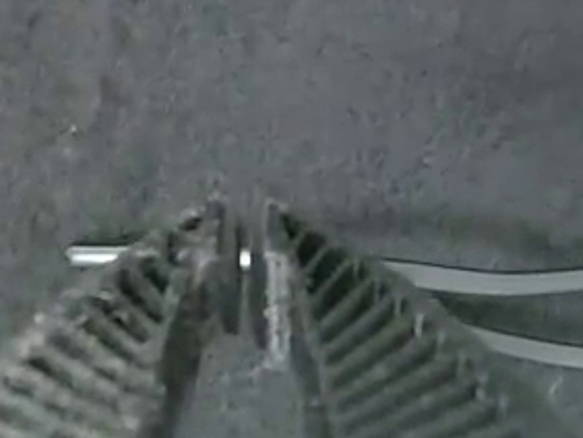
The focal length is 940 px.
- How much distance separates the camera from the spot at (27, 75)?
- The camera is separated from the spot at (27, 75) by 19 cm.
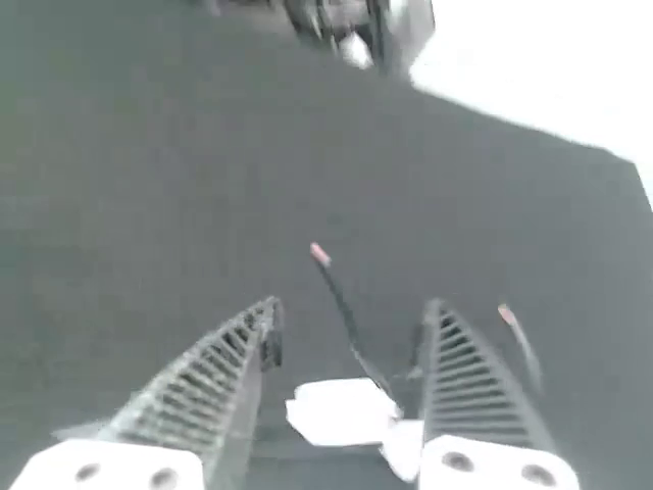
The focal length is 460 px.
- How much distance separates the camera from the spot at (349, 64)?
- The camera is separated from the spot at (349, 64) by 42 cm.
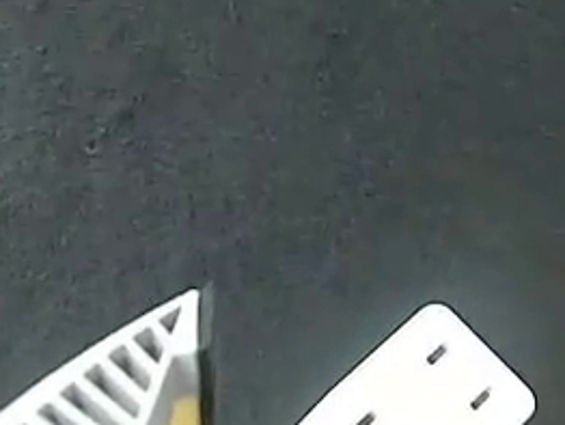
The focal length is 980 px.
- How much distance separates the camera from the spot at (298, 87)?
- The camera is separated from the spot at (298, 87) by 26 cm.
